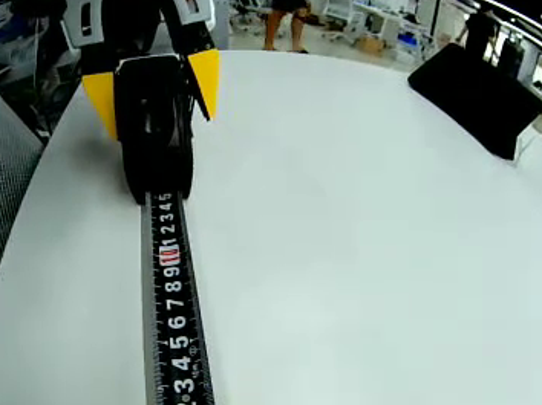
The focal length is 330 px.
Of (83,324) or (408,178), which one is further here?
(408,178)

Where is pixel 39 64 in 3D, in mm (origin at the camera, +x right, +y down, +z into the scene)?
(-757, -541, 859)

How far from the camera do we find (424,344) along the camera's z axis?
0.157 m

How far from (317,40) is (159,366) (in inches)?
169.52

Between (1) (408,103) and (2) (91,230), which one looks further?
(1) (408,103)

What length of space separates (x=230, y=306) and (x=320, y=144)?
17.7 centimetres

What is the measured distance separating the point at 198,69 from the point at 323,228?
0.444 ft

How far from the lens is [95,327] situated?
0.133m

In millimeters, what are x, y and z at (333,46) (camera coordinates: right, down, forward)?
(846, -1923, 3632)

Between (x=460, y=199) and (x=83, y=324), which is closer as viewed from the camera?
(x=83, y=324)

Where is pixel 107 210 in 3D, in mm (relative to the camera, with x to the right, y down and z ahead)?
(-106, 2, 193)

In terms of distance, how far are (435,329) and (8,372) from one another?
0.236 m

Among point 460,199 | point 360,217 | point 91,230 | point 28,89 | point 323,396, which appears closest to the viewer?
point 323,396

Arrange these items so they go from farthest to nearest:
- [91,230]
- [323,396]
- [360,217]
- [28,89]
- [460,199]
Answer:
[28,89] → [460,199] → [360,217] → [91,230] → [323,396]

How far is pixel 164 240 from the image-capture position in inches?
6.74

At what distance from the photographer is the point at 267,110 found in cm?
31.7

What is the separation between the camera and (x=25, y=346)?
0.115m

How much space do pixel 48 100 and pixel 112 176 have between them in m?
1.204

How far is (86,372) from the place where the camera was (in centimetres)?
11.5

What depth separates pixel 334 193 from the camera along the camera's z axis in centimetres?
23.6

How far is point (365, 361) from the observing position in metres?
0.145

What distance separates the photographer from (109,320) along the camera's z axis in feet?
0.450

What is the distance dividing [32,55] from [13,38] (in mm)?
1355
